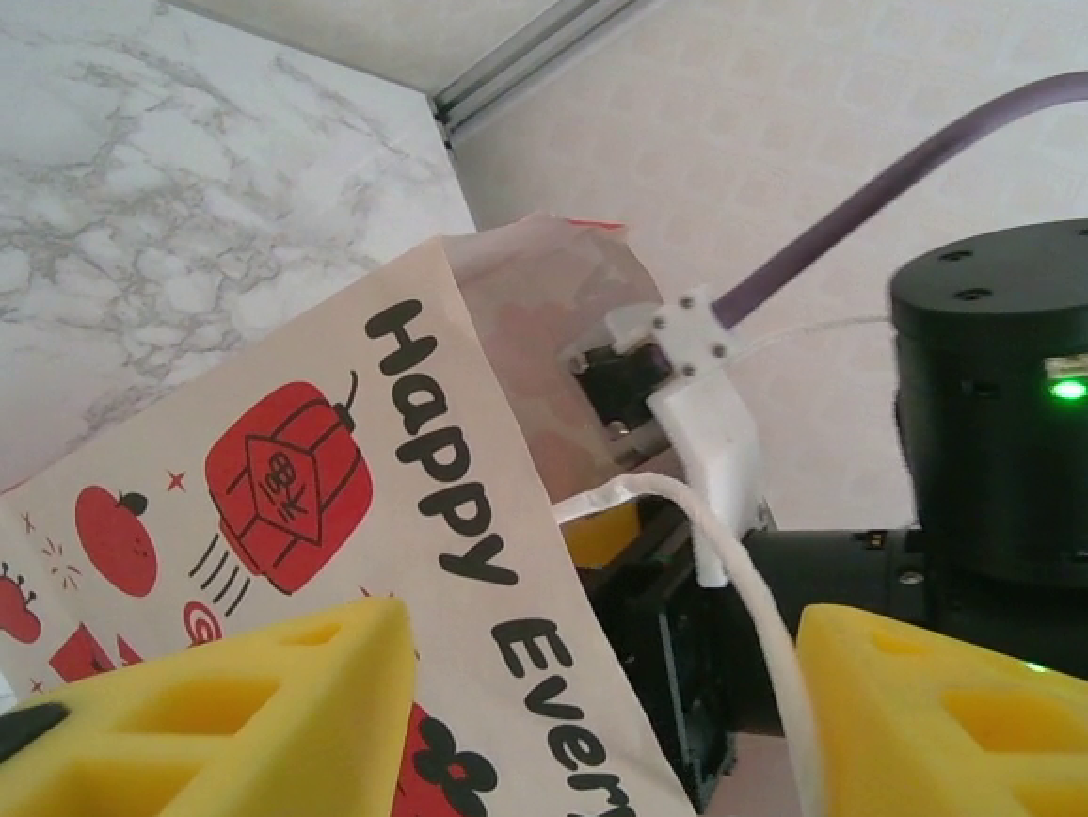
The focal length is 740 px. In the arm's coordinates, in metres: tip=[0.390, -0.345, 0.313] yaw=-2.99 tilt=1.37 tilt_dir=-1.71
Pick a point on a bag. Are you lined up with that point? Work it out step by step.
Bag: pixel (349, 460)
Going straight down, the gripper lands: left of the image
Offset right in the image ≈ 0.005 m
Offset up in the image ≈ 0.066 m
Image right, in the arm's axes = (cos(yaw), sin(yaw)) = (cos(-2.99), sin(-2.99)) = (-0.989, -0.151)
Image up, in the arm's axes = (-sin(yaw), cos(yaw)) = (0.151, -0.989)
Move = offset right × image right + offset up × image up = 0.005 × (-0.989, -0.151) + 0.066 × (0.151, -0.989) = (0.005, -0.066) m
Goal = tip + move = (0.390, -0.345) + (0.005, -0.066) = (0.395, -0.411) m
Length of the move = √(0.005² + (-0.066)²) = 0.066 m
Lined up (within 0.02 m)? 0.066 ≥ 0.02, so no
